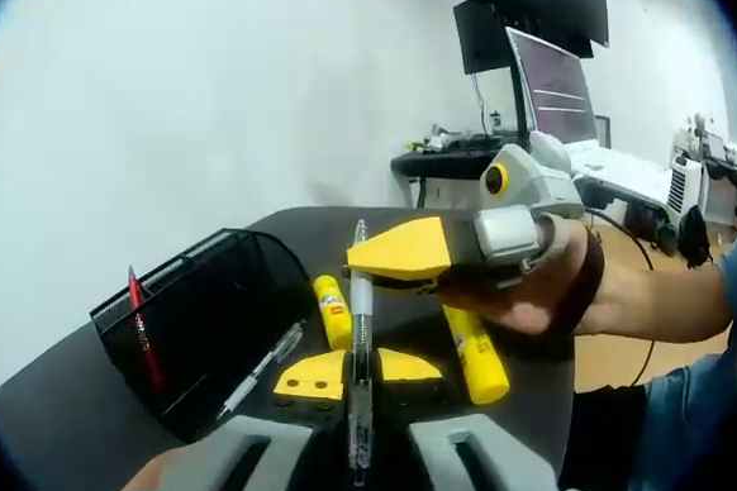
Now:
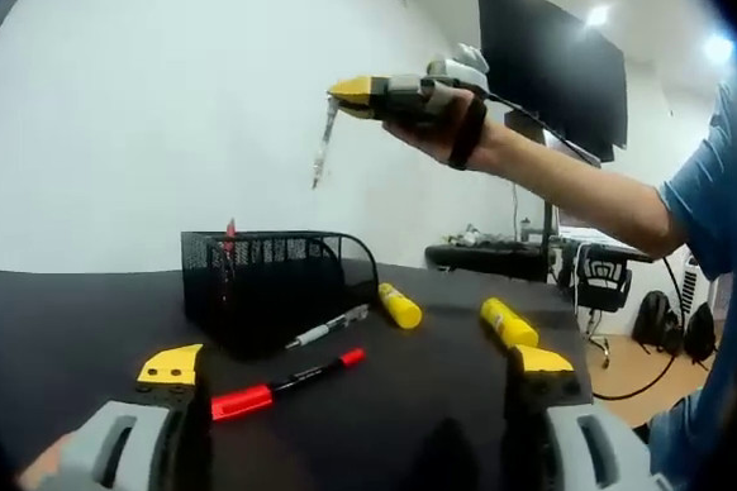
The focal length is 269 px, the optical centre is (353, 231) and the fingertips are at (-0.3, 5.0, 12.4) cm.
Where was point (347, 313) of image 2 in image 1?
[277, 345]
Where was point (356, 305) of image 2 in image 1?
[287, 329]
